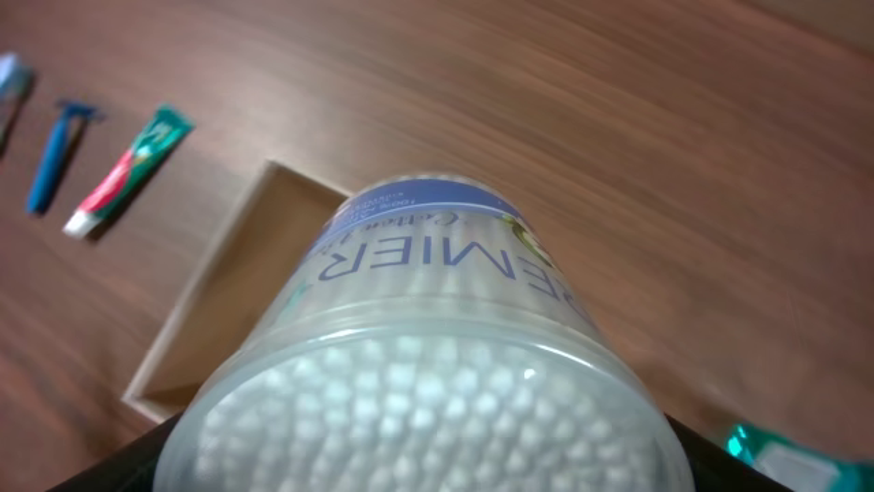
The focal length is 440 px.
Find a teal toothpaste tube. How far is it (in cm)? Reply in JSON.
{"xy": [168, 127], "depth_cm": 41.6}
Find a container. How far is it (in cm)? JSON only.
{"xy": [424, 375], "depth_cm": 6.3}
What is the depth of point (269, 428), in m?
0.065
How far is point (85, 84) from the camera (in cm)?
44.0
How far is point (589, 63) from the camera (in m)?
0.423
